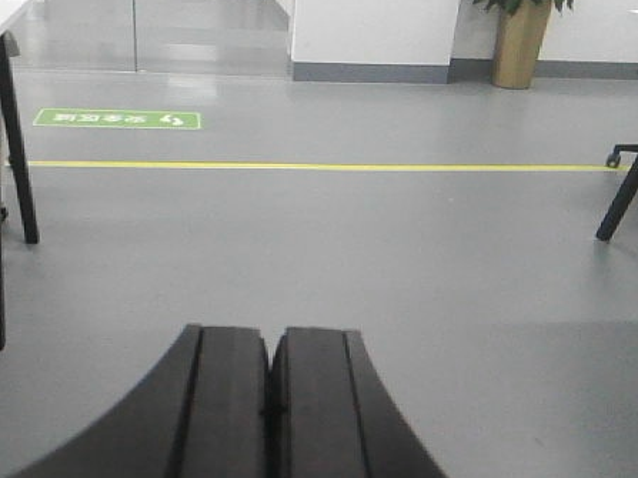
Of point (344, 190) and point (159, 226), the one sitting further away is point (344, 190).
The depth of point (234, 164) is 9.1 ft.
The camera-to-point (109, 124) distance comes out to 10.3 ft.
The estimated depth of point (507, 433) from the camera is 4.9 ft.
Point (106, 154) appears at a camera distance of 9.1 ft.
